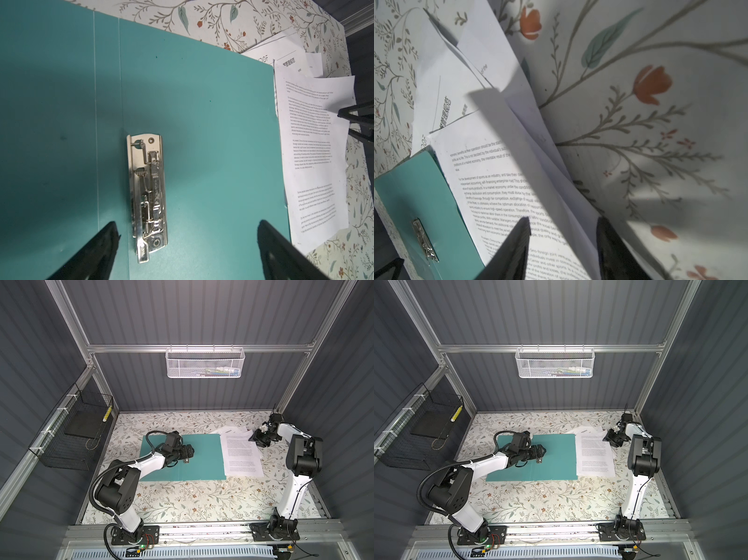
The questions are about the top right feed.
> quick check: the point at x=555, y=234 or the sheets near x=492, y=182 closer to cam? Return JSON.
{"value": "point at x=555, y=234"}
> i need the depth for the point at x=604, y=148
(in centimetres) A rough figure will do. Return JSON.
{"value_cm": 9}
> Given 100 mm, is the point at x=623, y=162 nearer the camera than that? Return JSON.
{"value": true}
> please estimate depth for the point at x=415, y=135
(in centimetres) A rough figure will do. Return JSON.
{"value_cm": 21}
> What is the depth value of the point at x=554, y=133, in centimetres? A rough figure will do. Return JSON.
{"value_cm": 10}
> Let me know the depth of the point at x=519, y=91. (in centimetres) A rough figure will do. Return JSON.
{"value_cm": 10}
